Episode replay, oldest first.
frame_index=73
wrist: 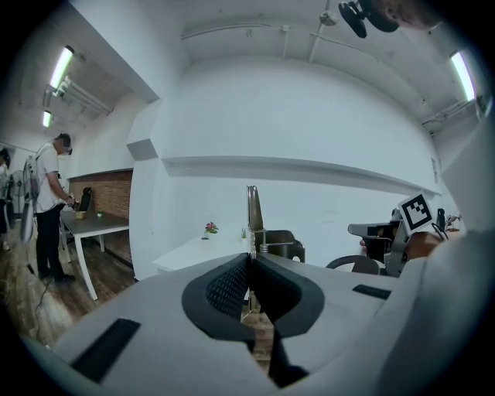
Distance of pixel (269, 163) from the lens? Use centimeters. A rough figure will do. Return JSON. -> {"value_cm": 113}
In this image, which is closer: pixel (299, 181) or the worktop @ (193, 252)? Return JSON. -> {"value": "worktop @ (193, 252)"}
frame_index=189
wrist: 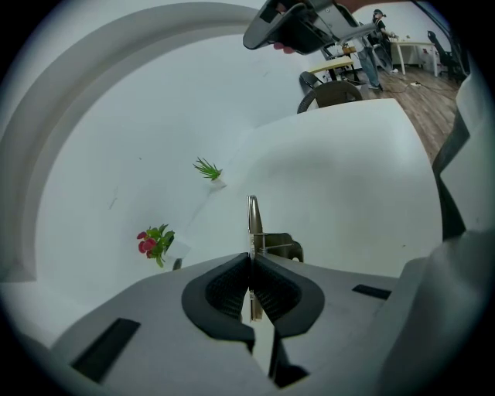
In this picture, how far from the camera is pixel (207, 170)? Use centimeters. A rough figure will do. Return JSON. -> {"value_cm": 40}
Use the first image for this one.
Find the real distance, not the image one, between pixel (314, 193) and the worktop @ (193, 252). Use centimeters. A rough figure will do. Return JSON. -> {"value_cm": 118}
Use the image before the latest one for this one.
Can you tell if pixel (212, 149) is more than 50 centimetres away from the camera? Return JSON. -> {"value": true}
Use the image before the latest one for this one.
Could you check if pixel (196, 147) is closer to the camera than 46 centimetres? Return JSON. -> {"value": false}
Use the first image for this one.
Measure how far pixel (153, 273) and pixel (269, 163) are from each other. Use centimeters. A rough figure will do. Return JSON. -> {"value_cm": 181}
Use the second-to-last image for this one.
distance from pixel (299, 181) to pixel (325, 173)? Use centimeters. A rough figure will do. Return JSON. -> {"value_cm": 32}
